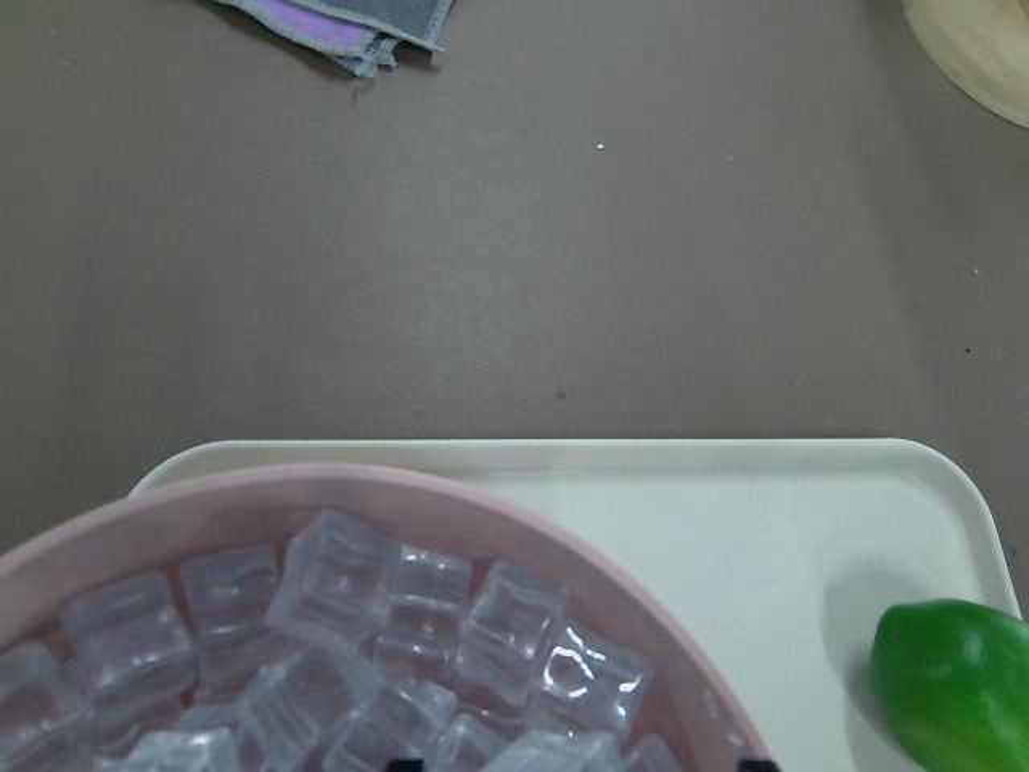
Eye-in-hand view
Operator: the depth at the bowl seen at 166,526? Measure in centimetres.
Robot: Around 16.0 centimetres.
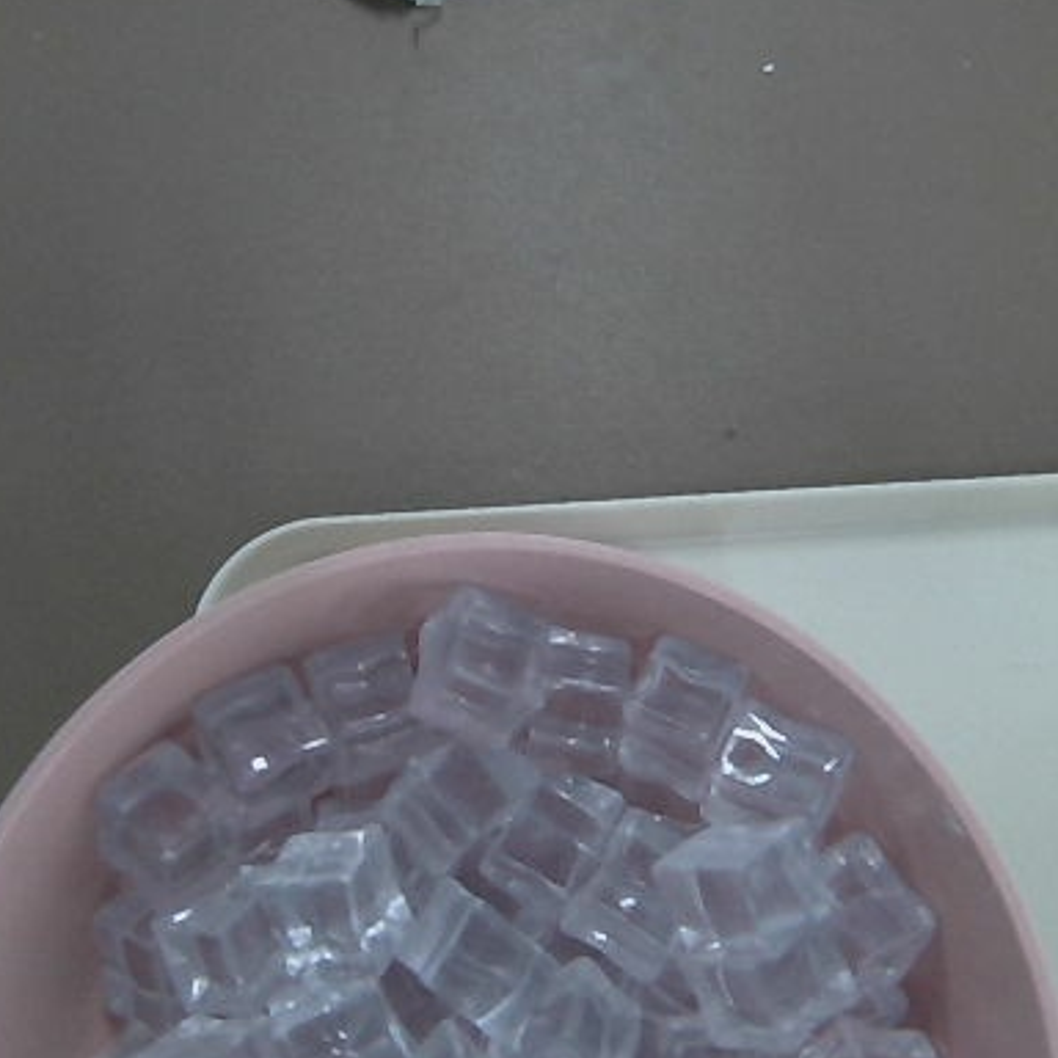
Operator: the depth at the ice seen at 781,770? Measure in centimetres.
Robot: Around 25.1 centimetres.
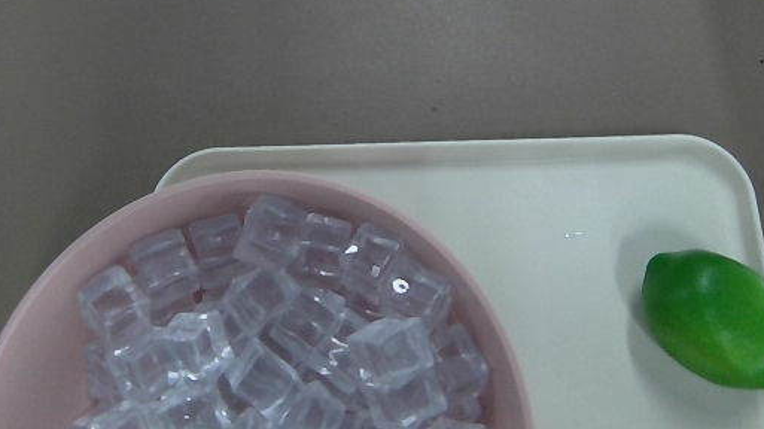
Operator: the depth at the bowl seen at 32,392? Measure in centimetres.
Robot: Around 26.5 centimetres.
